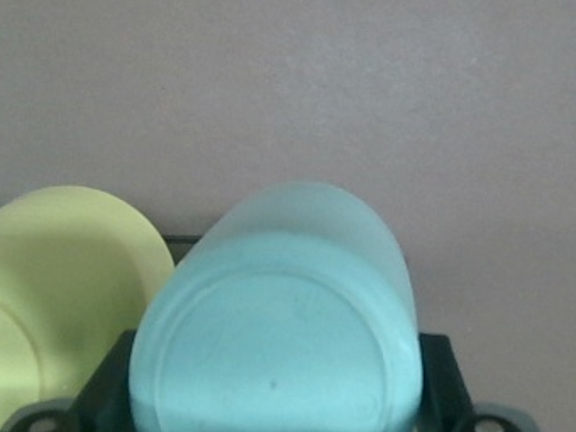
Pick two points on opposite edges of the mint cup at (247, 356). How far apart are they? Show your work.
Physical size ≈ 5.6 cm
Edges: (131, 356), (420, 356)
Apparent size = 420 - 131 = 289 px
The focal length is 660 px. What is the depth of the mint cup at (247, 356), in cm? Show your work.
Distance from the camera = focal length × physical size / apparent size = 660 × 5.6 / 289 = 12.8 cm
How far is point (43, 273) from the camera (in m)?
0.169
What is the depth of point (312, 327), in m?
0.122
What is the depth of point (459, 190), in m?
0.329
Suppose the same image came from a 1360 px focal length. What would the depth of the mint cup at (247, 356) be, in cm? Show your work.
Distance from the camera = focal length × physical size / apparent size = 1360 × 5.6 / 289 = 26.4 cm
